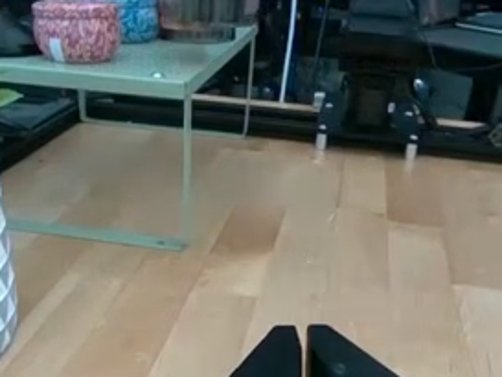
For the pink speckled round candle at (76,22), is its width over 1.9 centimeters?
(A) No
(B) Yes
(B)
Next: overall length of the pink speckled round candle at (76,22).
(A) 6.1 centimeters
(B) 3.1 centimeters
(A)
